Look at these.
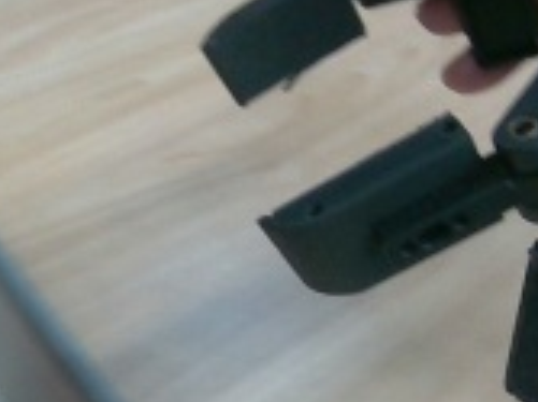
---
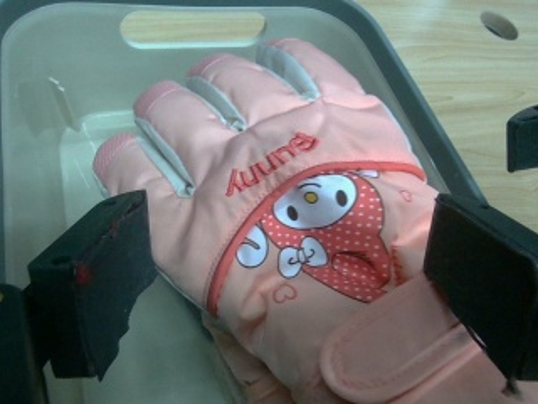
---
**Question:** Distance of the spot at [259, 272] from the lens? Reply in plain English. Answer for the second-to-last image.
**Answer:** The spot at [259, 272] sits about 0.318 meters away.

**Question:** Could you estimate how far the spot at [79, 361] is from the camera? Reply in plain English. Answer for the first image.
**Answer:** It's roughly 0.181 meters from the lens.

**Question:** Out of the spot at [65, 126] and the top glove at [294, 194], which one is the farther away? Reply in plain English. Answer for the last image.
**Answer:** Farther: the spot at [65, 126]

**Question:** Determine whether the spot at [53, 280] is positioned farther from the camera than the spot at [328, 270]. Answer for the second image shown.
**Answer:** No

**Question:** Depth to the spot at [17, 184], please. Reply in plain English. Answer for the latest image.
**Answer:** 0.133 meters from the camera.

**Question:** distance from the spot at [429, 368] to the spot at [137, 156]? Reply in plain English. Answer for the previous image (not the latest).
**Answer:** About 0.171 meters.

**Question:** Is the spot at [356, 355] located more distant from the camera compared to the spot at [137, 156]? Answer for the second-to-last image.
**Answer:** No

